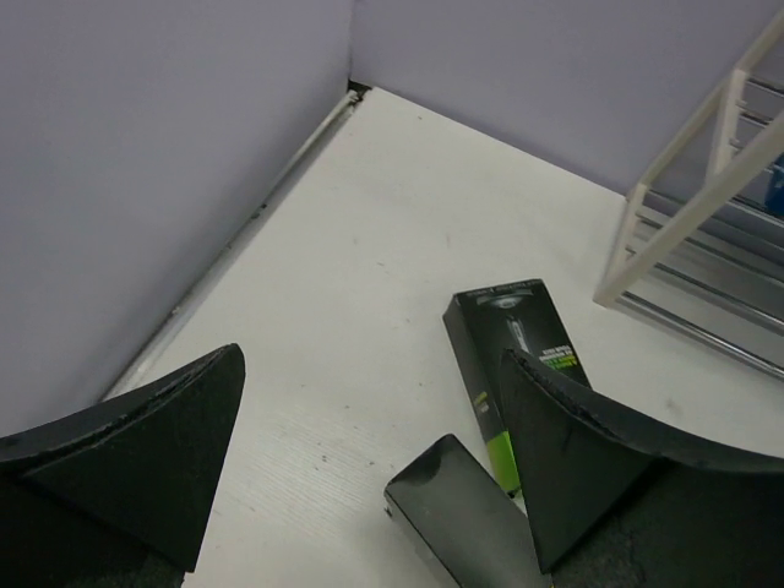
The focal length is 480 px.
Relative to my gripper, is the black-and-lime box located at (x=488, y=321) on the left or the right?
right
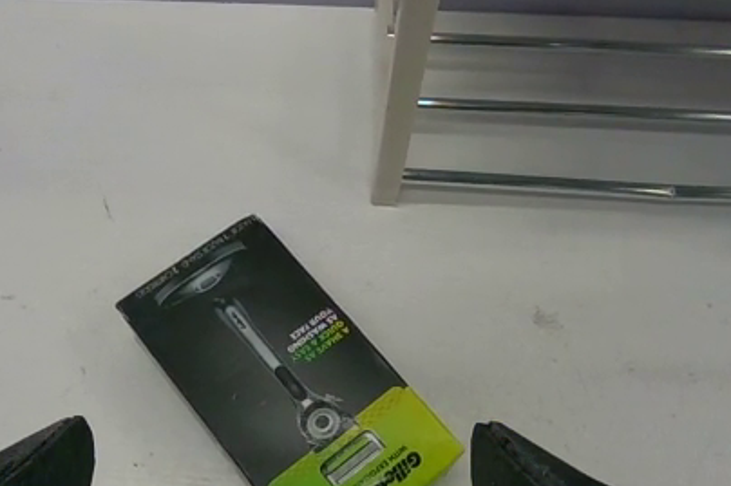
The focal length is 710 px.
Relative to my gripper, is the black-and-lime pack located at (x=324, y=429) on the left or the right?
right
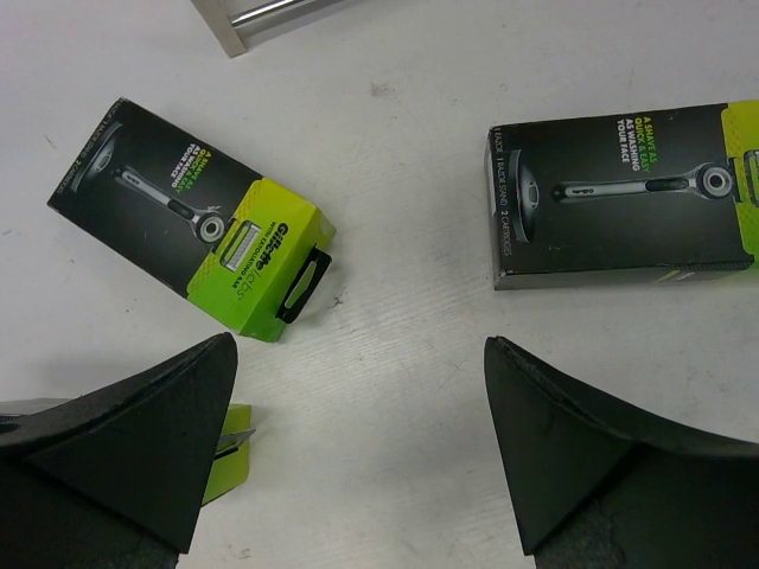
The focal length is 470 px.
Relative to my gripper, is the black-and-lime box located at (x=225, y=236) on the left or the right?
left
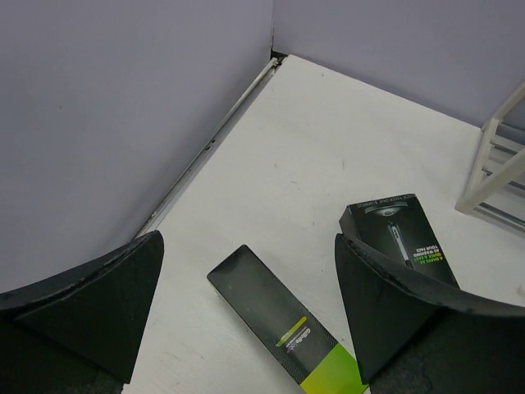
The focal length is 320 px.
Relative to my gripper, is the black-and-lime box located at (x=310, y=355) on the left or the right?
right
